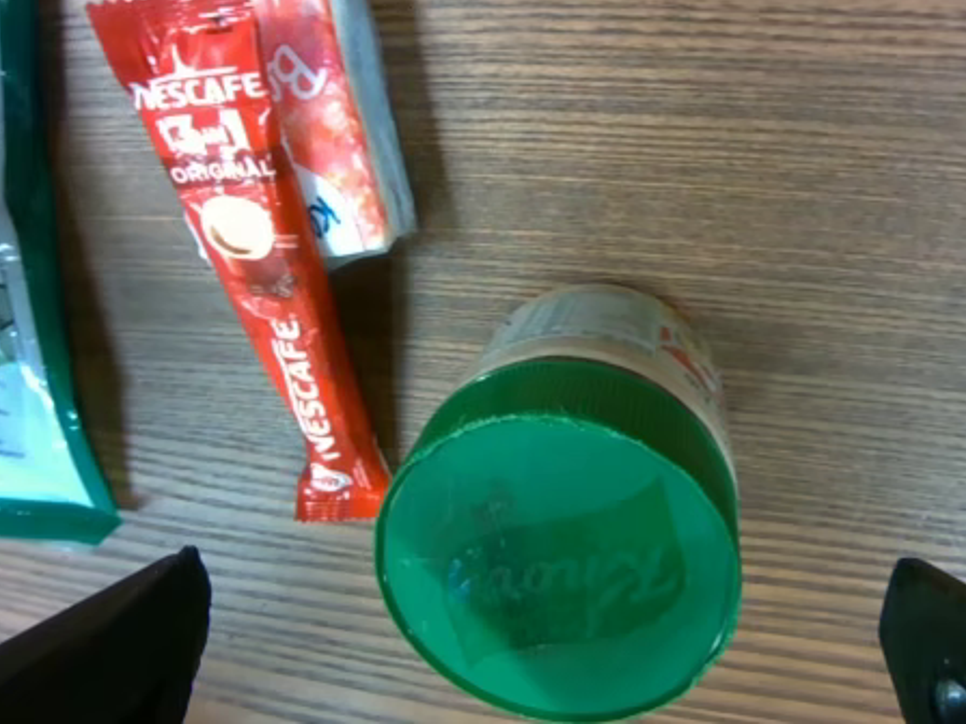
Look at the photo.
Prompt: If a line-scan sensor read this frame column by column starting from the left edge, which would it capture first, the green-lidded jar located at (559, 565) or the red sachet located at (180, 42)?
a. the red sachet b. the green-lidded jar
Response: a

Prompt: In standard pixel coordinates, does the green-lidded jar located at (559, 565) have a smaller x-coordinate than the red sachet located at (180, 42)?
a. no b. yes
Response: a

